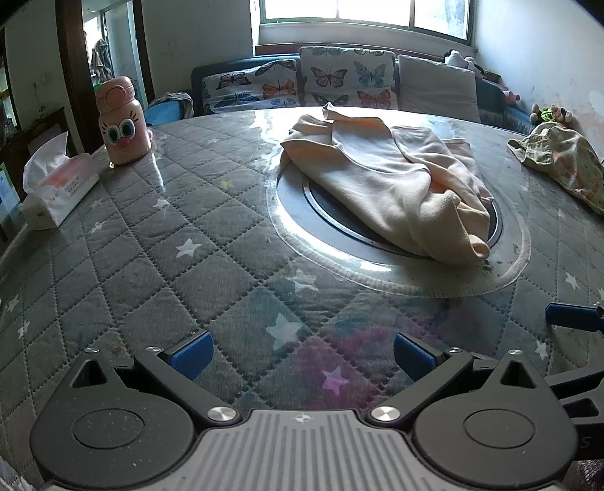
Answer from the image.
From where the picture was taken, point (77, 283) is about 0.206 meters away.
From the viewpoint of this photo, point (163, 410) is 0.056 meters away.
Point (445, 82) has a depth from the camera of 1.451 meters.
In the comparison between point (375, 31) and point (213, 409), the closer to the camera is point (213, 409).
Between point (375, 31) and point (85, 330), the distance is 2.849 meters.
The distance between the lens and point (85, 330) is 0.171 meters.
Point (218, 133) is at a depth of 0.442 meters.
